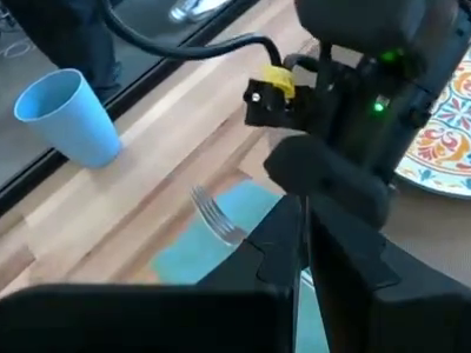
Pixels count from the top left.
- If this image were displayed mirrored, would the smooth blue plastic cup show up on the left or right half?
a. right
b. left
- a. right
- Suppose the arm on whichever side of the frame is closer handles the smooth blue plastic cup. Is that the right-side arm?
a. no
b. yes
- a. no
